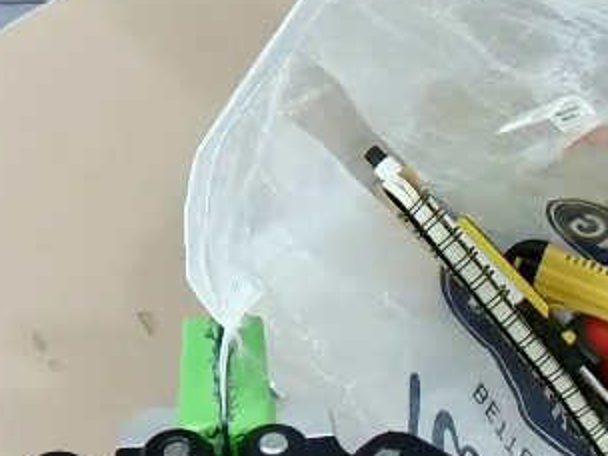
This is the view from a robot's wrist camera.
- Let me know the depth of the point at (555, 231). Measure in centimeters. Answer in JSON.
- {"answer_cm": 27.6}
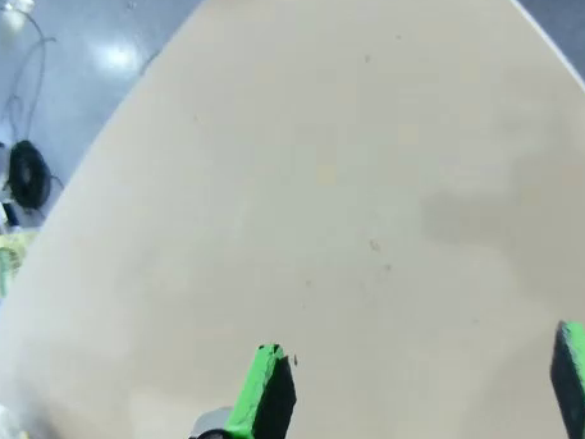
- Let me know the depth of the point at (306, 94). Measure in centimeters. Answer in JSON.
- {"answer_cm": 42.4}
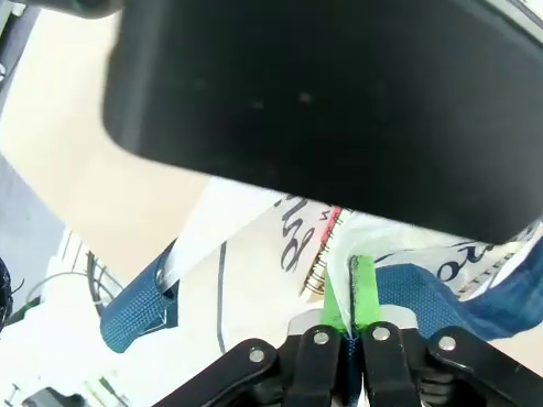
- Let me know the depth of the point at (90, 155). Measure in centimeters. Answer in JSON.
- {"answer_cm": 38.8}
